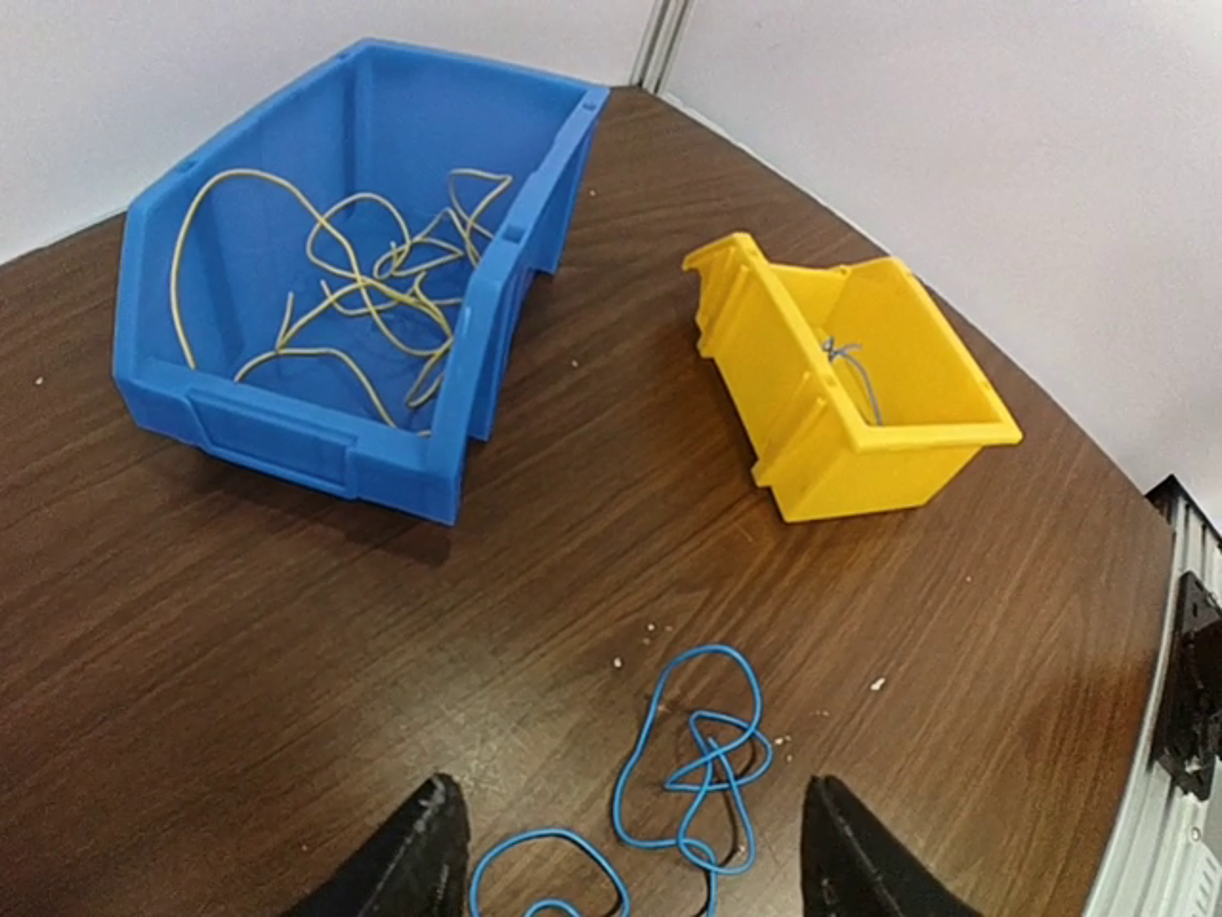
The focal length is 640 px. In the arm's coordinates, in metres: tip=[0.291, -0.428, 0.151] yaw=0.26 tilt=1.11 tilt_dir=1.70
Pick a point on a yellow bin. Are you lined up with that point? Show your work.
Yellow bin: pixel (829, 463)
Going straight down, the gripper lands at: (533, 862)
Offset right in the picture ≈ 0.108 m
Offset up in the picture ≈ 0.157 m
Picture right, in the arm's axes = (cos(yaw), sin(yaw)) = (cos(0.26), sin(0.26)) = (0.966, 0.257)
Picture up, in the arm's axes = (-sin(yaw), cos(yaw)) = (-0.257, 0.966)
Move = offset right × picture right + offset up × picture up = 0.108 × (0.966, 0.257) + 0.157 × (-0.257, 0.966) = (0.064, 0.179) m
Goal = tip + move = (0.291, -0.428) + (0.064, 0.179) = (0.355, -0.249) m
Distance to move = √(0.064² + 0.179²) = 0.190 m
Lined up (within 0.02 m)? 0.190 ≥ 0.02, so no
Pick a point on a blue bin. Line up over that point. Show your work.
Blue bin: pixel (392, 115)
Going straight down, the gripper lands at: (533, 862)
Offset right in the picture ≈ -0.135 m
Offset up in the picture ≈ 0.352 m
Picture right, in the arm's axes = (cos(yaw), sin(yaw)) = (cos(0.26), sin(0.26)) = (0.966, 0.257)
Picture up, in the arm's axes = (-sin(yaw), cos(yaw)) = (-0.257, 0.966)
Move = offset right × picture right + offset up × picture up = -0.135 × (0.966, 0.257) + 0.352 × (-0.257, 0.966) = (-0.221, 0.305) m
Goal = tip + move = (0.291, -0.428) + (-0.221, 0.305) = (0.070, -0.123) m
Distance to move = √((-0.221)² + 0.305²) = 0.377 m
Already lined up (within 0.02 m)? 0.377 ≥ 0.02, so no
